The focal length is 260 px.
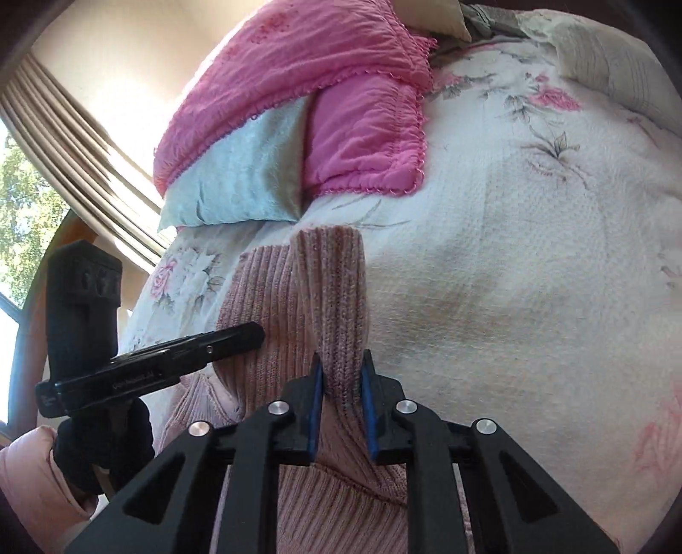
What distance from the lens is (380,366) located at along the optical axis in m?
0.178

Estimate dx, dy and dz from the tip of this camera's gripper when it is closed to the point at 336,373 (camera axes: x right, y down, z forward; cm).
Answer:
(-0.3, -0.1, -2.3)

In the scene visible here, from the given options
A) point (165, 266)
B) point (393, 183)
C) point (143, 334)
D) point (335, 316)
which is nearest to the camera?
point (335, 316)

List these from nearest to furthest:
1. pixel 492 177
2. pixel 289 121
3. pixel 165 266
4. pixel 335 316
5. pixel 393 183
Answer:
pixel 335 316
pixel 492 177
pixel 393 183
pixel 289 121
pixel 165 266

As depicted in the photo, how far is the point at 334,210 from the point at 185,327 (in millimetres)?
292

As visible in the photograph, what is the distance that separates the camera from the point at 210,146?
1.327ft

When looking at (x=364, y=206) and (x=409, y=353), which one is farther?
(x=364, y=206)

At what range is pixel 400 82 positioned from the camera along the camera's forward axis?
0.864ft

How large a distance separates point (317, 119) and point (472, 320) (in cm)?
31.9

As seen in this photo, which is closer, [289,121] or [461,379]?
[461,379]

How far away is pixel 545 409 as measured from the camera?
108 millimetres

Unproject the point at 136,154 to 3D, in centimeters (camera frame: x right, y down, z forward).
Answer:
(-90.3, -59.8, 76.6)

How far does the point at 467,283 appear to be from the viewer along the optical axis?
16.7 cm

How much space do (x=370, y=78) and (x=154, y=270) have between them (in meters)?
0.574

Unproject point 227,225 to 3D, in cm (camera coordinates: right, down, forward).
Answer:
(-20.5, -11.5, 43.0)

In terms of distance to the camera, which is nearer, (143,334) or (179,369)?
(179,369)

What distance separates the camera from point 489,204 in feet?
0.604

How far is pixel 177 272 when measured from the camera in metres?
0.424

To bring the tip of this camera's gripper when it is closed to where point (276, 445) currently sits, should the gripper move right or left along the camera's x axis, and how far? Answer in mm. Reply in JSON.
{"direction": "left", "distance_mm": 20}

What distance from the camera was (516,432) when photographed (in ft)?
0.368

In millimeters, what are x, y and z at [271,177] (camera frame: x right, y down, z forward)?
(-98, -156, 332)

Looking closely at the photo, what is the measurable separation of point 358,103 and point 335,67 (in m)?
0.087

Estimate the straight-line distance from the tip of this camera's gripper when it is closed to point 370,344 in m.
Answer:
0.062

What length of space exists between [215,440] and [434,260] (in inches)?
6.87

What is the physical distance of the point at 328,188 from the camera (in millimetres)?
313

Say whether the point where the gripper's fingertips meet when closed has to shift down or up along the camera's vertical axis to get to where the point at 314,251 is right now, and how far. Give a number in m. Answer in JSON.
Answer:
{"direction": "up", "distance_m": 0.053}

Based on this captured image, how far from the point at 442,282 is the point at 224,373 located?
16.9 centimetres
